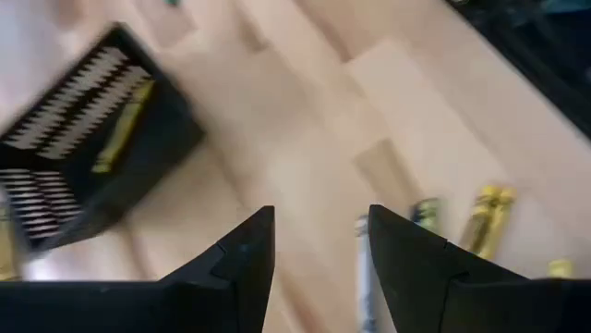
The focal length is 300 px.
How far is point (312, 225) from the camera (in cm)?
22.1
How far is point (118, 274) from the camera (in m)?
0.245
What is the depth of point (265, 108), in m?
0.251
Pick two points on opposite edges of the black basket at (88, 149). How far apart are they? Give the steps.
Real span ≈ 10.8 cm
Opposite edges: (36, 100), (134, 205)
Span in pixels = √((134 - 36)² + (205 - 100)²) = 144 px
